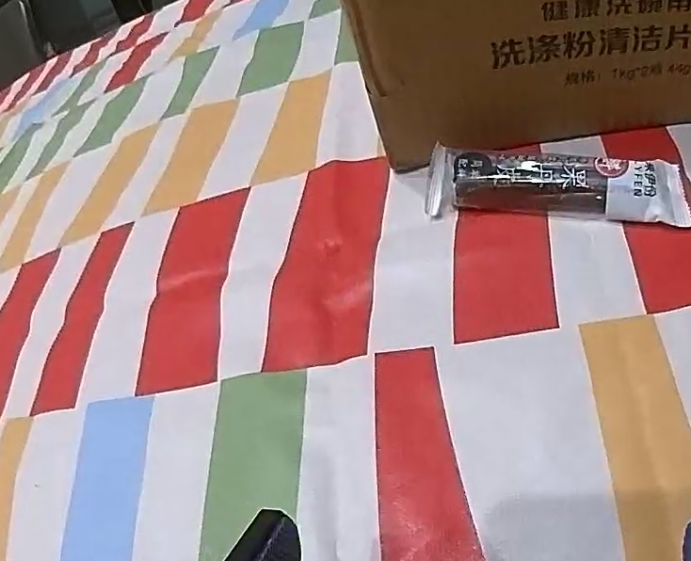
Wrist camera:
Need depth of the spot at pixel [244, 335] from the camera. (in centimetres)
23.0

Is the spot at pixel [395, 456] or the spot at pixel [0, 278] the nearer one?
spot at pixel [395, 456]

Not the pixel distance, the real one: how far is the spot at pixel [255, 368] from the spot at pixel [279, 557] in centimetres?
11.6

